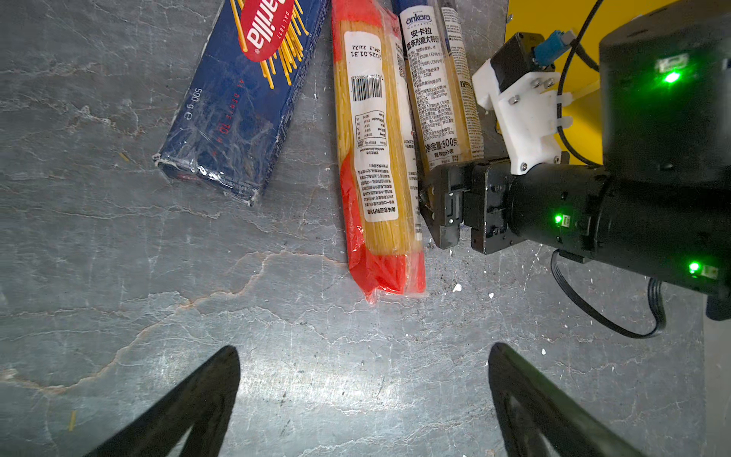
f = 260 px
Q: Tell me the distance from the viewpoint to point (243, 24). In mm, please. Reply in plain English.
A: The camera sees point (243, 24) at a depth of 194 millimeters.
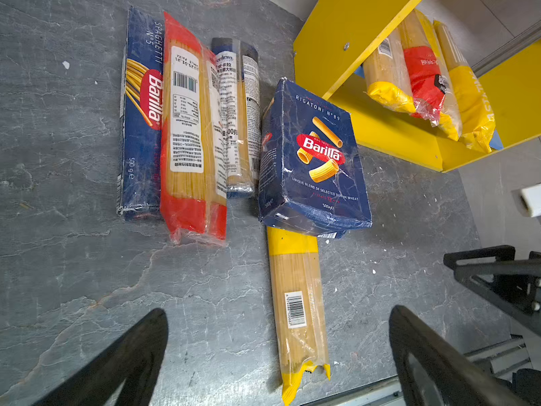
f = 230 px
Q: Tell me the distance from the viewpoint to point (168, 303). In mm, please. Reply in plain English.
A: The camera sees point (168, 303) at a depth of 264 millimeters.
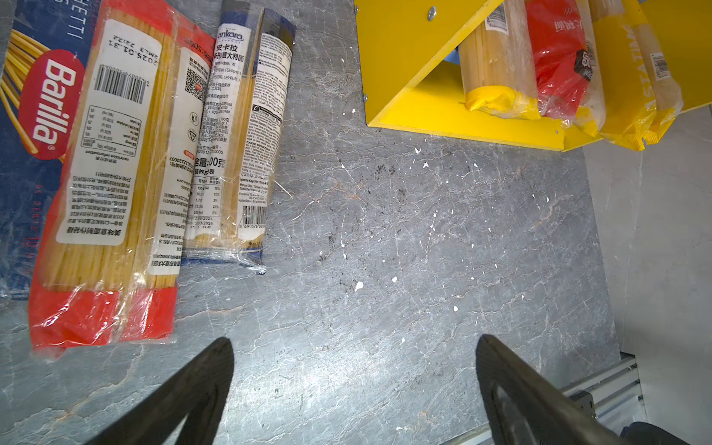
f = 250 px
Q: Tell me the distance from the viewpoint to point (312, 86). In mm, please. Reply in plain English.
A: The camera sees point (312, 86) at a depth of 322 millimeters.
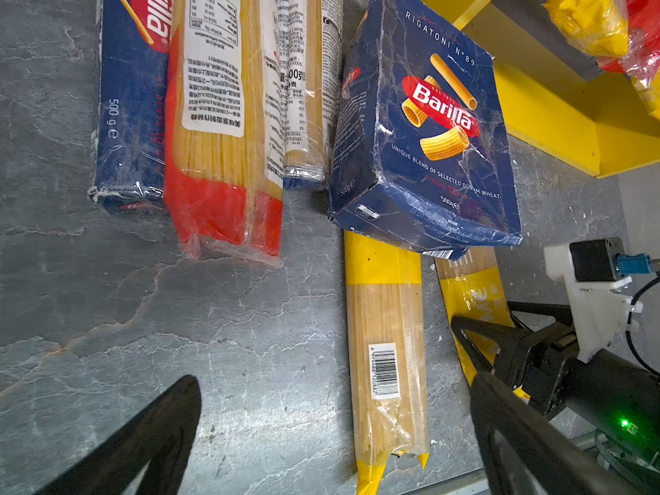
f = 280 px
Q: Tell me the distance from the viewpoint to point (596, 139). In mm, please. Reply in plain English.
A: The camera sees point (596, 139) at a depth of 539 millimeters.
